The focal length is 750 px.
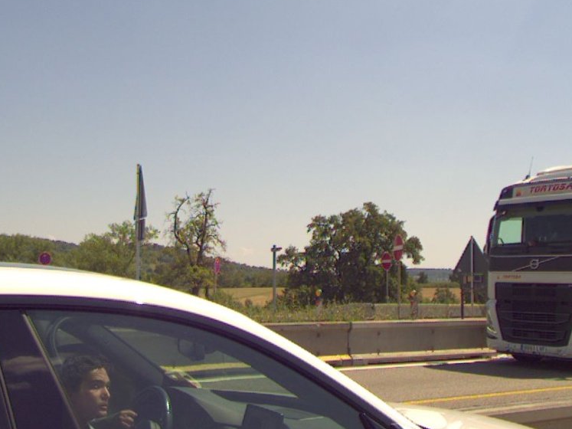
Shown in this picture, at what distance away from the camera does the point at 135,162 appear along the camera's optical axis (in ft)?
48.9

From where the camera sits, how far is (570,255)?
14.7 m

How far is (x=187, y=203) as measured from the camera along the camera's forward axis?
57.3 metres

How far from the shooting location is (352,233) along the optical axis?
7327 cm

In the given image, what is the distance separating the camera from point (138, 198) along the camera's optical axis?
14883 millimetres

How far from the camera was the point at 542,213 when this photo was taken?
664 inches

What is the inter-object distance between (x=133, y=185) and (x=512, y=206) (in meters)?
7.60

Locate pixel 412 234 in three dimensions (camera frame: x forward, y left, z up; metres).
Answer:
(77.91, -12.34, -2.10)

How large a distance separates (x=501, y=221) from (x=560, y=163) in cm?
165

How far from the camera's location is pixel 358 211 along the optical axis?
76101 millimetres

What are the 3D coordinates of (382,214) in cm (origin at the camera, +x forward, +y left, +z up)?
(7797, -942, -12)

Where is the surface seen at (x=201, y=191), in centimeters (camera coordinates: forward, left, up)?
(5728, 659, 163)

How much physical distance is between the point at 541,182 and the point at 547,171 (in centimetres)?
59

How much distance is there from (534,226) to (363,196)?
193 ft

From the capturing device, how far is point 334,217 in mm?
78922

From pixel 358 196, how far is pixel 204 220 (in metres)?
22.4

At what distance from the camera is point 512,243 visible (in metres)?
15.7
